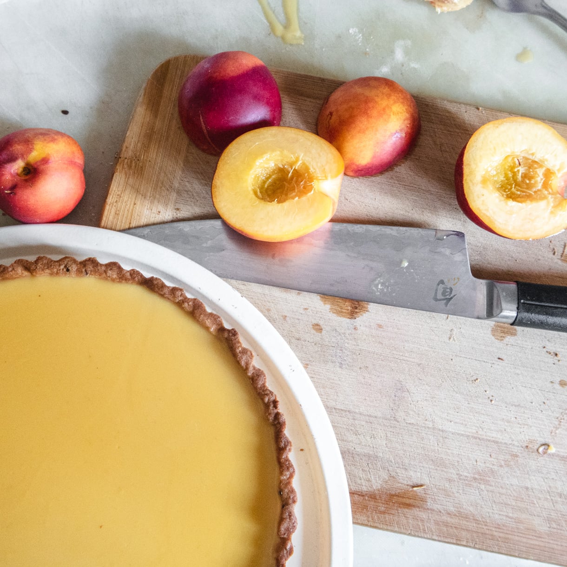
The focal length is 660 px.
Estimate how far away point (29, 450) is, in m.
0.302
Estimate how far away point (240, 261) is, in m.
0.348
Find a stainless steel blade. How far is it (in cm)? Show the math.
Pixel: (350, 265)
Edge pixels: (123, 231), (515, 288)
Apparent size = sqrt((515 - 123)**2 + (288 - 231)**2) = 396 px
Actual size ~ 20.9 cm
Distance from the camera = focal length * actual size / apparent size = 660 * 20.9 / 396 = 34.8 cm
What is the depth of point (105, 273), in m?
0.314
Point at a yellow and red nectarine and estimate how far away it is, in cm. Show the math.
Pixel: (277, 183)
Edge pixels: (213, 196), (343, 170)
Apparent size = sqrt((343 - 213)**2 + (196 - 170)**2) = 133 px
Actual size ~ 6.6 cm
Distance from the camera = focal length * actual size / apparent size = 660 * 6.6 / 133 = 32.8 cm
